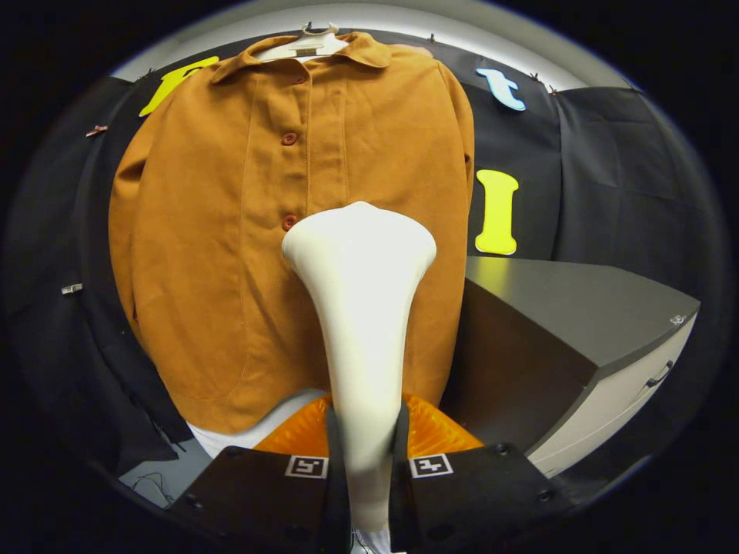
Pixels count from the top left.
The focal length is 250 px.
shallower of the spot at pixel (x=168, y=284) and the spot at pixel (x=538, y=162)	the spot at pixel (x=168, y=284)
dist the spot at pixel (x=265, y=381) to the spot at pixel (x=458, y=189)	29.0 centimeters
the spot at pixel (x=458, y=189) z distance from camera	21.7 centimeters
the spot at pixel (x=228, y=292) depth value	21.4 centimeters
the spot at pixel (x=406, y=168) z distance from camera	21.4 centimeters
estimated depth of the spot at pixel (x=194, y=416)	21.0 centimeters
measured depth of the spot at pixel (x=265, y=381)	22.3 centimeters
